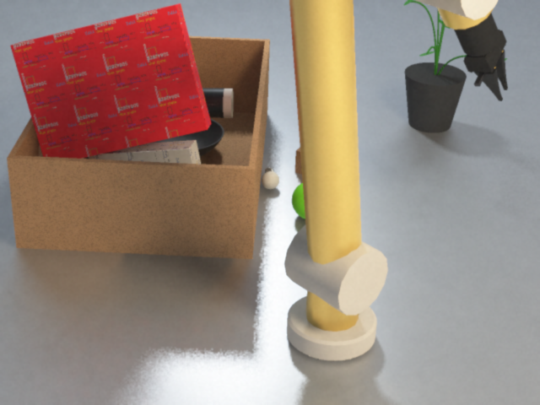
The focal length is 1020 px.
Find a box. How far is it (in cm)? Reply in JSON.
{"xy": [112, 84], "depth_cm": 172.7}
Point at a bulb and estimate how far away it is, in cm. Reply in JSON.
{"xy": [270, 179], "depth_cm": 190.8}
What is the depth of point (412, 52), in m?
2.588
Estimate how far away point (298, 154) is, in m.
1.971
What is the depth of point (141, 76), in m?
1.721
